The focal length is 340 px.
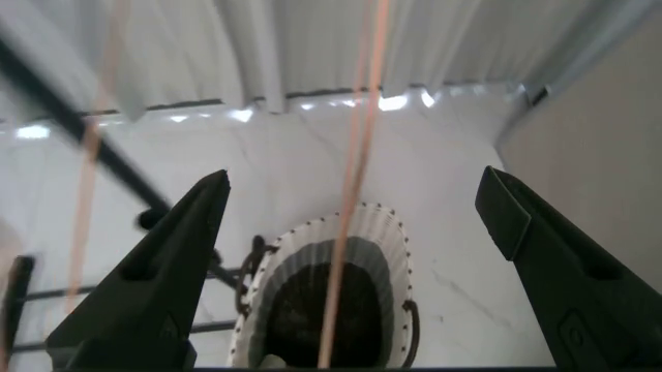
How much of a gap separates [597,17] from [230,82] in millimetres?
1296

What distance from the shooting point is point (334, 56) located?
1.241 m

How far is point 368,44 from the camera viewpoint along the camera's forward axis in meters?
1.207

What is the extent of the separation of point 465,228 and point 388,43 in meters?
0.718

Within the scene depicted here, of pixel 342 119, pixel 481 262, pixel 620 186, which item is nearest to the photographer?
pixel 620 186

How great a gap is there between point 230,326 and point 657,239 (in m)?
1.199

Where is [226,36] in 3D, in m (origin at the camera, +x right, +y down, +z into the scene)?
(-0.320, -0.470, 1.051)

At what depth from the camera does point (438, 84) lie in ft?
4.596

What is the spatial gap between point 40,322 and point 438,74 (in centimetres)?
161.5

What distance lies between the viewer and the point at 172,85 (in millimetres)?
1260

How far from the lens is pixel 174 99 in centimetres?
130.9

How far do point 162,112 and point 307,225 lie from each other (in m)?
0.938

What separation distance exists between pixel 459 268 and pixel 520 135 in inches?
21.74

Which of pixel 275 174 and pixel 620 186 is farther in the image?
pixel 275 174

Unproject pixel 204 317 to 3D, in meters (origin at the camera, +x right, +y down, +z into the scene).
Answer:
(-0.378, 0.405, 1.020)

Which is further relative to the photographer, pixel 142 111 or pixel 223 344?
pixel 142 111

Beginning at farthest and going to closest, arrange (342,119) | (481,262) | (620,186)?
1. (342,119)
2. (481,262)
3. (620,186)

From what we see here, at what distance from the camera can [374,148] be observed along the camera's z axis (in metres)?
1.313

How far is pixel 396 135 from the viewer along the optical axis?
4.430 feet

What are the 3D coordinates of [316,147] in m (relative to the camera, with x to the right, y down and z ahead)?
(-0.046, -0.149, 1.306)

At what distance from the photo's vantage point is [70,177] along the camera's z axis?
3.884 ft

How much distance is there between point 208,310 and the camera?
1.031 meters
